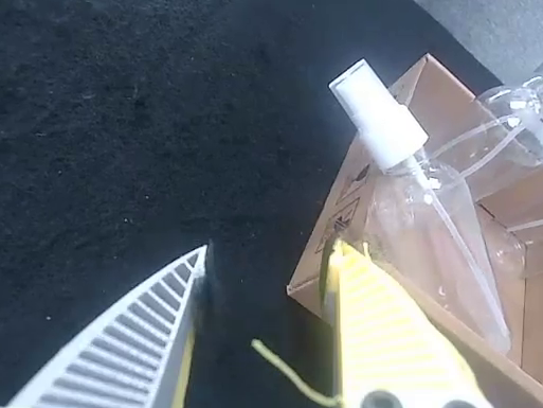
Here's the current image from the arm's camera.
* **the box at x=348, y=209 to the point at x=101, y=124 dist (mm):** 112
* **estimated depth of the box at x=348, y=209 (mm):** 209
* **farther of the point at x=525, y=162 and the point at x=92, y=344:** point at x=525, y=162
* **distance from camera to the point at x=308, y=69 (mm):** 291
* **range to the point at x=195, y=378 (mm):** 179
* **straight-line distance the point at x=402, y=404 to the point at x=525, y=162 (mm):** 170
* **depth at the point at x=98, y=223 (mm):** 185
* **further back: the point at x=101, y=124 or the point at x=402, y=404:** point at x=101, y=124
